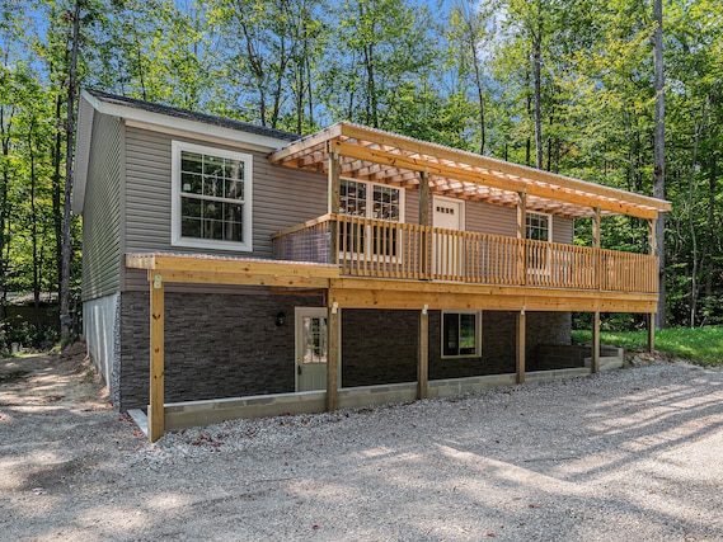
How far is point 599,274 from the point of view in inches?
462

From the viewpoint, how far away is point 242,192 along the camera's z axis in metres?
9.27

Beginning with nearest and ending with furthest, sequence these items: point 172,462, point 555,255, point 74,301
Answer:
1. point 172,462
2. point 555,255
3. point 74,301

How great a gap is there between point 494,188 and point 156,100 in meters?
17.3

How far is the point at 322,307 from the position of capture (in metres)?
10.2

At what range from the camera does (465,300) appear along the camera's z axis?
9744mm

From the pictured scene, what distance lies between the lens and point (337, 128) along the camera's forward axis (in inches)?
301

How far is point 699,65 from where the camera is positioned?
61.5ft

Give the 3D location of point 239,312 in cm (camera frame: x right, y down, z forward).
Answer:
(-223, 77, 927)

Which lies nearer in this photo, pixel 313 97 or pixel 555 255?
pixel 555 255

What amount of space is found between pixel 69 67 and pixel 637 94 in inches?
843

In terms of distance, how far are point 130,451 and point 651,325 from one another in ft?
41.3

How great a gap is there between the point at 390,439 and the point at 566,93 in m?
19.5

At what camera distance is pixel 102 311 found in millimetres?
10982

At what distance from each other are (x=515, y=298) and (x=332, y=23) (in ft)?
60.4

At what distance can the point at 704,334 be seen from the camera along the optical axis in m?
15.2

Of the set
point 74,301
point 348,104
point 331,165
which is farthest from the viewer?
point 348,104

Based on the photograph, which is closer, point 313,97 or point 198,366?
point 198,366

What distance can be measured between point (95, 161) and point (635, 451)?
1279 cm

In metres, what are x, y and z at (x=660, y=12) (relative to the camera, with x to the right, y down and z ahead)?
(10.63, -9.23, 17.51)

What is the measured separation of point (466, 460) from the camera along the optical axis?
569cm

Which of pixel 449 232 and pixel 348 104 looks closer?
pixel 449 232

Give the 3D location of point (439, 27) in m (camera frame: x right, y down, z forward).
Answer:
(3.78, -11.85, 24.25)
